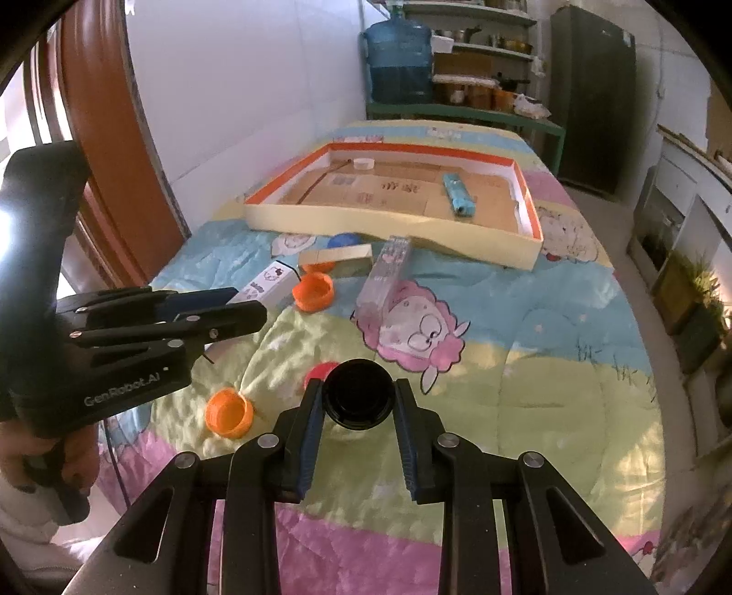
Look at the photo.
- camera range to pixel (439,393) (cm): 15.4
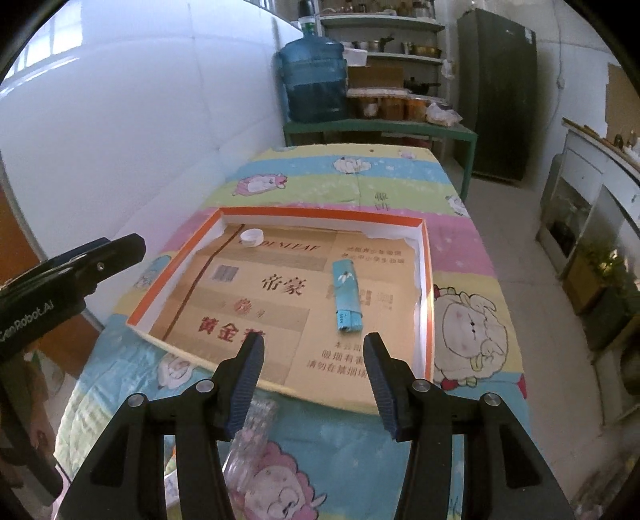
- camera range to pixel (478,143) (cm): 140.8
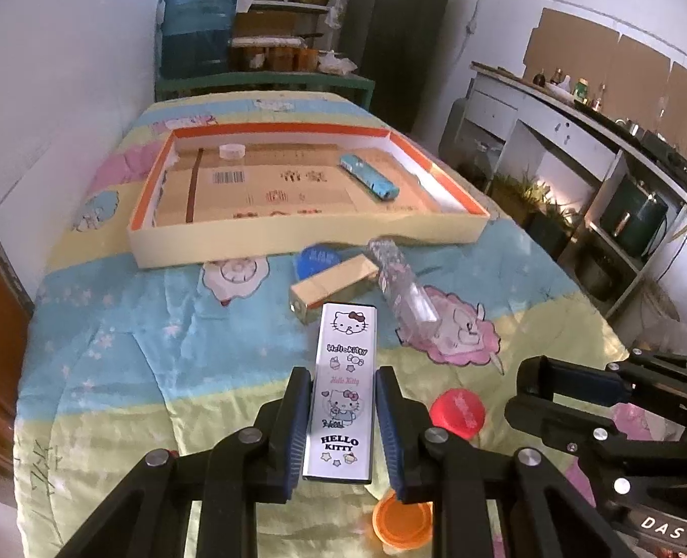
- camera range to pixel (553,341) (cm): 21.1
